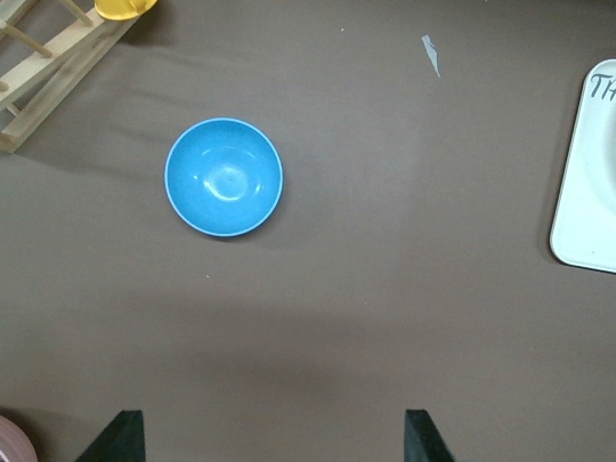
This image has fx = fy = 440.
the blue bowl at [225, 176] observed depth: 550 millimetres
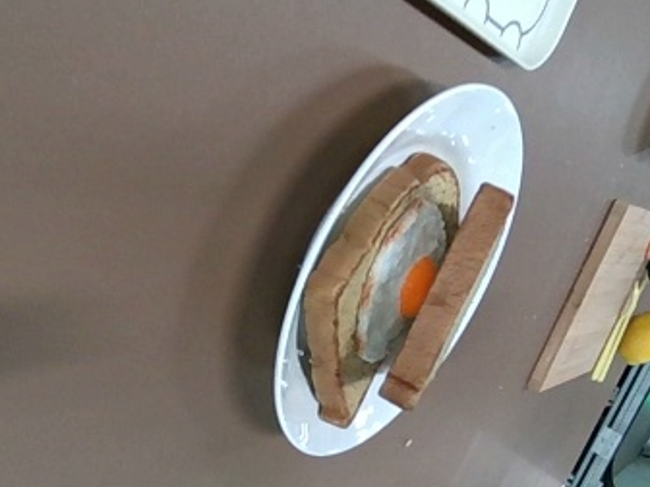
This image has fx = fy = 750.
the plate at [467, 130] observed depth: 415 millimetres
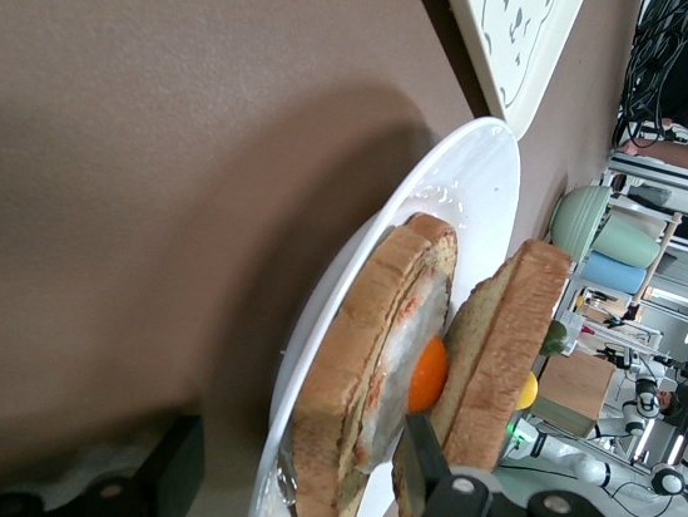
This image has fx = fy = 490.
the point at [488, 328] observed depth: 177 millimetres
